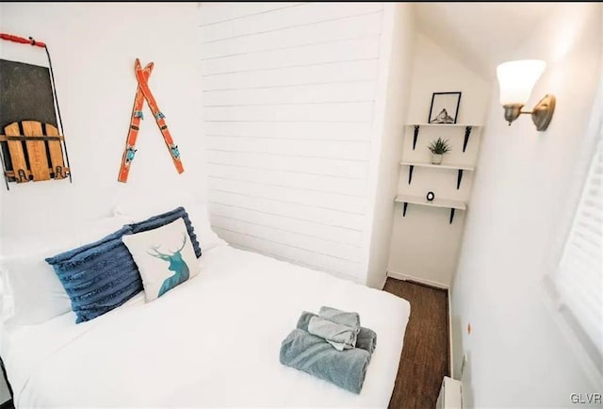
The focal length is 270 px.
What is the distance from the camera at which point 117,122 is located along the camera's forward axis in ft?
5.97

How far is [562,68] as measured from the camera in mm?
920

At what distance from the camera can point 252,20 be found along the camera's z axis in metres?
2.04

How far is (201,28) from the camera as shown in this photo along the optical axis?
227 cm

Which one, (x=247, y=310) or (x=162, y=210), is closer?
(x=247, y=310)

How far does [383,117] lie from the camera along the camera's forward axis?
1.78m

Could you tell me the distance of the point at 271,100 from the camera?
212cm

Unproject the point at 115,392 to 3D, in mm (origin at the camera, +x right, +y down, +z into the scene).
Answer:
(-696, 703, 1009)

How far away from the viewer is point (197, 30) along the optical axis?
7.46ft

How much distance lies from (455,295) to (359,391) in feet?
5.99

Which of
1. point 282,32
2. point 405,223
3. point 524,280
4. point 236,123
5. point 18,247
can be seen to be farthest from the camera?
point 405,223

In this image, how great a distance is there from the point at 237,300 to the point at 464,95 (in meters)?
2.58

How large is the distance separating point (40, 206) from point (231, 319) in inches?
49.0

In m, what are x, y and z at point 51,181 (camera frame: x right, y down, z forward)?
(-1.43, -0.13, 1.54)

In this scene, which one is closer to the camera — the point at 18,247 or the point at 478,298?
the point at 18,247

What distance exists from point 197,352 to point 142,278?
59cm

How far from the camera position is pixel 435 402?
1662 millimetres

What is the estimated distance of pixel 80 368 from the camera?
1.09 metres

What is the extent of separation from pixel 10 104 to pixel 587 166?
7.53 ft

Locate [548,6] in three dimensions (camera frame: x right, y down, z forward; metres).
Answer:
(0.96, -0.77, 1.04)

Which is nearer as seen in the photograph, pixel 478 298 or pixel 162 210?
pixel 478 298

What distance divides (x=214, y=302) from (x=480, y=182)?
213 centimetres

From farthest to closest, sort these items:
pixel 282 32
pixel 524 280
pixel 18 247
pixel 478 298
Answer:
pixel 282 32 → pixel 478 298 → pixel 18 247 → pixel 524 280
